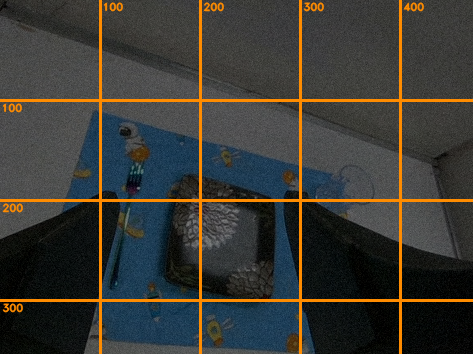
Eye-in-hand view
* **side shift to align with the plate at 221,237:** Right 2 cm
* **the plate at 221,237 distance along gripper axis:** 17 cm
